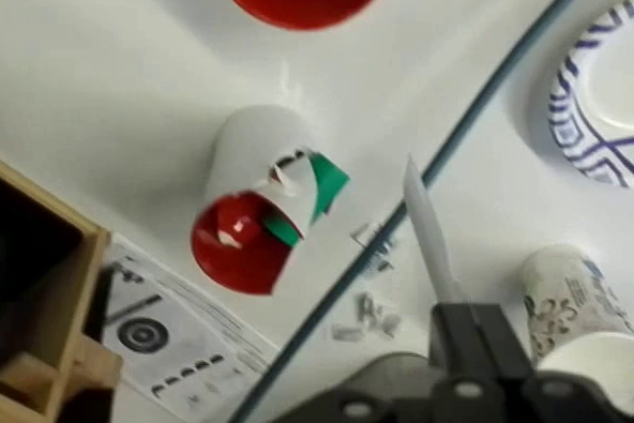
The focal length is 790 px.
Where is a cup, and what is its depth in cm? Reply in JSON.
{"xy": [588, 345], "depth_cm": 55.3}
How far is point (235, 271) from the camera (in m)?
0.500
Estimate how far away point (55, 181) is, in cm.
57.8
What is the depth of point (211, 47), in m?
0.511
